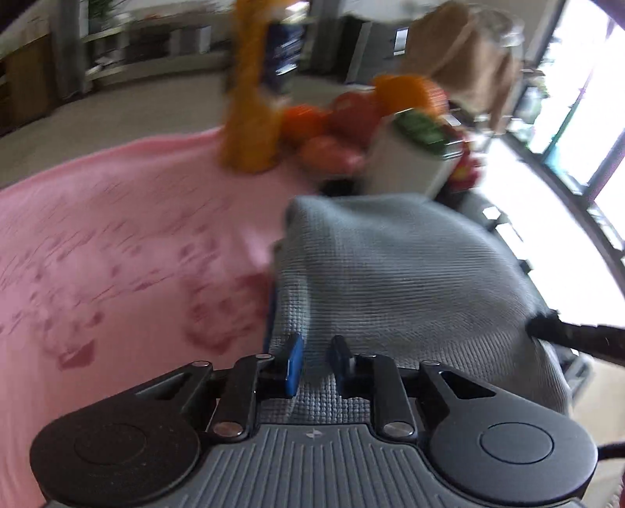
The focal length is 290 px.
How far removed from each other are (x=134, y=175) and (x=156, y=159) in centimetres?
4.3

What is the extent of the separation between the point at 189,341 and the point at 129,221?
0.532ft

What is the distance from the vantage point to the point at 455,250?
177mm

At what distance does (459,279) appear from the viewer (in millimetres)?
164

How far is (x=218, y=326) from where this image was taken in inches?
9.10

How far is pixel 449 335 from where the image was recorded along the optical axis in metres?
0.149

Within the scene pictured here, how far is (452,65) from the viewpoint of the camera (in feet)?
3.303

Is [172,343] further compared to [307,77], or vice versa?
[307,77]

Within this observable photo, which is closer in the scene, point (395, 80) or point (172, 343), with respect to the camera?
point (172, 343)

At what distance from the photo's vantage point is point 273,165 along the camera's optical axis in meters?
0.367

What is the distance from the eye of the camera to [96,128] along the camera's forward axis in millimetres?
1002

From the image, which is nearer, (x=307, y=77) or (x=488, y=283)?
(x=488, y=283)

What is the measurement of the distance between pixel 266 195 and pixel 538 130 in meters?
2.608

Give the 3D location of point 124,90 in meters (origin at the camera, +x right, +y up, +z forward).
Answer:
(-1.243, 1.209, 1.293)

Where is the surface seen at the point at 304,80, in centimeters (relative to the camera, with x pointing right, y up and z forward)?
(-7.8, 139.5, 173.7)

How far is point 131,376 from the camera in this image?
18.8cm

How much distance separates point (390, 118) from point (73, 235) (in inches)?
14.60

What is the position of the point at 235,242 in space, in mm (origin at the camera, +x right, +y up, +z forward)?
(-80, 34, 283)

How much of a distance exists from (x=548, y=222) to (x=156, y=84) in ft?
8.795

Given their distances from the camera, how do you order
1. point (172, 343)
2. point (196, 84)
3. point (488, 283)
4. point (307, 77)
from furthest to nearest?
point (307, 77), point (196, 84), point (172, 343), point (488, 283)

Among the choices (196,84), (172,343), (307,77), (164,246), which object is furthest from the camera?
(307,77)

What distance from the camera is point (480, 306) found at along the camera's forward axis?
0.156 m

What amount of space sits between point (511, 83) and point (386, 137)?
61.09 inches
